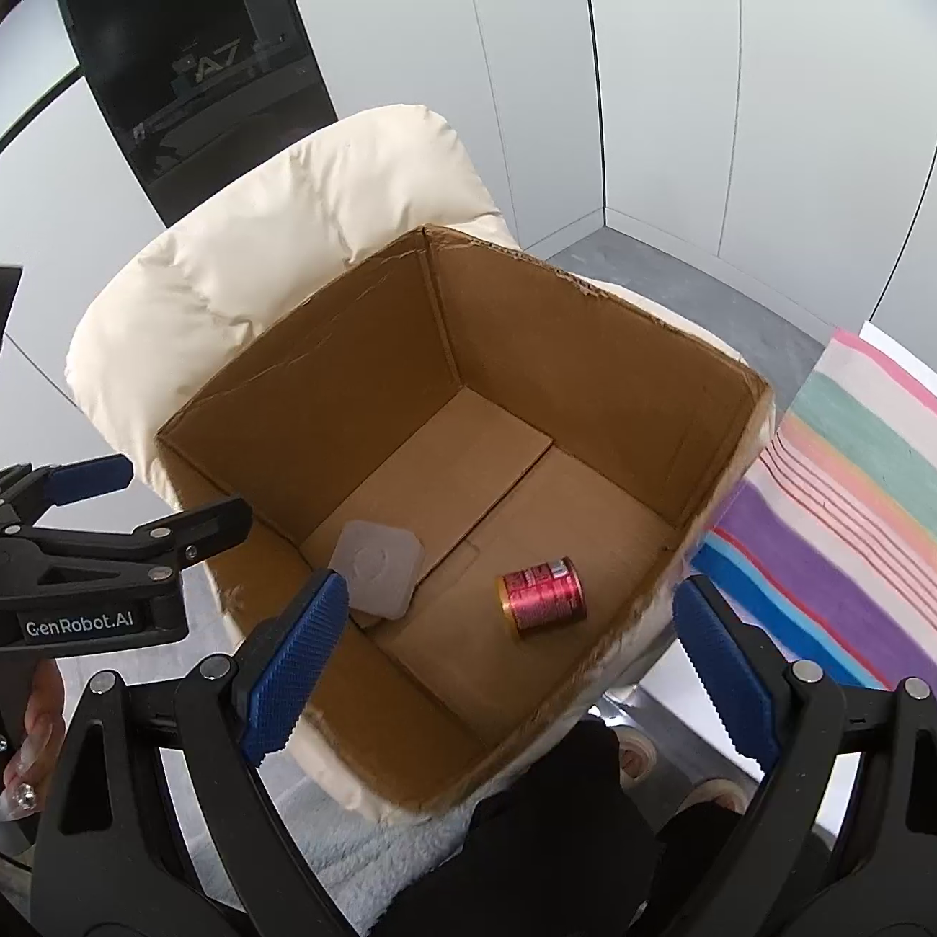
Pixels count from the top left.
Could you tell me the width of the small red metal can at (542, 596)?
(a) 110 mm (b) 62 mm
b
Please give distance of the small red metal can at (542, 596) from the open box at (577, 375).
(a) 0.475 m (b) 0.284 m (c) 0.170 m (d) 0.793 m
c
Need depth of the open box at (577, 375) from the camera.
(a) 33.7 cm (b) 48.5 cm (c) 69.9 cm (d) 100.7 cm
a
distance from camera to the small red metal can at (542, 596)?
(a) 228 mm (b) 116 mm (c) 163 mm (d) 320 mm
d
